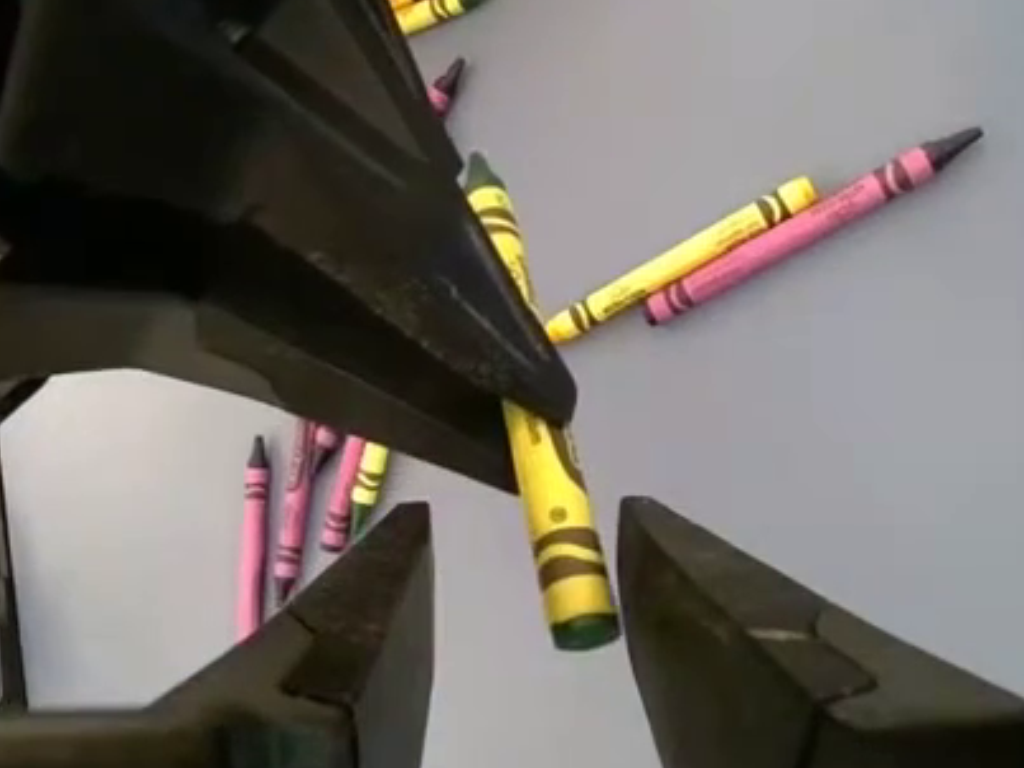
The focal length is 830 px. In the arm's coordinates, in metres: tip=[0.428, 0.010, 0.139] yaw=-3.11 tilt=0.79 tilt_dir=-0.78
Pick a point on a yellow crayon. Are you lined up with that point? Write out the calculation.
Yellow crayon: pixel (542, 504)
Where the gripper would land if it went straight down: (522, 549)
Gap right in the picture: about 0.004 m
Gap up in the picture: about 0.006 m
Picture right, in the arm's axes = (cos(yaw), sin(yaw)) = (cos(-3.11), sin(-3.11)) = (-1.000, -0.032)
Picture up, in the arm's axes = (-sin(yaw), cos(yaw)) = (0.032, -1.000)
Move = gap right * picture right + gap up * picture up = 0.004 * (-1.000, -0.032) + 0.006 * (0.032, -1.000) = (-0.004, -0.006) m
Goal = tip + move = (0.428, 0.010) + (-0.004, -0.006) = (0.424, 0.004) m
Length of the move = sqrt((-0.004)^2 + (-0.006)^2) = 0.007 m
Lined up (within 0.02 m)? 0.007 < 0.02, so yes
